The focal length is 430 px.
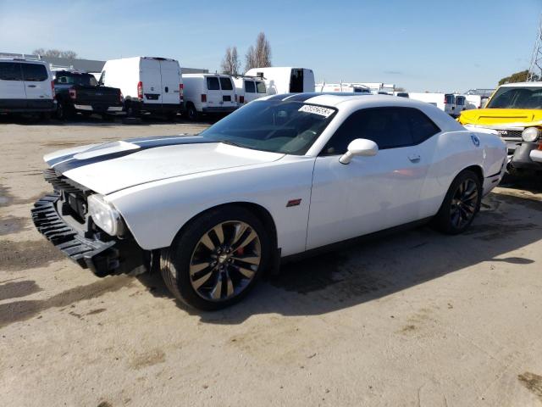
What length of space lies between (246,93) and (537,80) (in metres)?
19.4

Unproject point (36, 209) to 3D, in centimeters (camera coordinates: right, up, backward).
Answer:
(-197, -5, -361)

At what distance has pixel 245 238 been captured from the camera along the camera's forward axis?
3109 millimetres

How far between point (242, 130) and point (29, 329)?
2343mm

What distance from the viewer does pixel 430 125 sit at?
14.5 ft

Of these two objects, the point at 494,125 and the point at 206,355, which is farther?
the point at 494,125

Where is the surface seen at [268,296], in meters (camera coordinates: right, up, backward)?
(-0.02, -0.73, -3.37)

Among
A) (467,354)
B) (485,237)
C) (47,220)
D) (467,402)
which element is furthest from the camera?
(485,237)

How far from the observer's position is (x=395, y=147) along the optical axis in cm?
397

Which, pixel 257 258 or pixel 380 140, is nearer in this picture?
pixel 257 258

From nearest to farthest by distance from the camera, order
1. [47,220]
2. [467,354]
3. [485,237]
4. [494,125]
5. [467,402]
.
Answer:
[467,402]
[467,354]
[47,220]
[485,237]
[494,125]

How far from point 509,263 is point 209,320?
9.87 feet

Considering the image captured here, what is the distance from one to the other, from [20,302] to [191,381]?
1615 millimetres

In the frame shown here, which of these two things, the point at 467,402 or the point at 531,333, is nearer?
the point at 467,402

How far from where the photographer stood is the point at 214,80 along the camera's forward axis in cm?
1914

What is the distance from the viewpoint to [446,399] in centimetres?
234

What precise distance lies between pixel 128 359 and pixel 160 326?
0.36 m

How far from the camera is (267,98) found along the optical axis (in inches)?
174

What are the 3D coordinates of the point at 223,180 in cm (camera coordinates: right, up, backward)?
(-32, 16, -293)

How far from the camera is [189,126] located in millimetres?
17328

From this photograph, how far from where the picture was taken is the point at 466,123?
27.1ft

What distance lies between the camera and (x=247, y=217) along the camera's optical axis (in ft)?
9.96

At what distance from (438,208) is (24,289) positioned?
3.94 metres
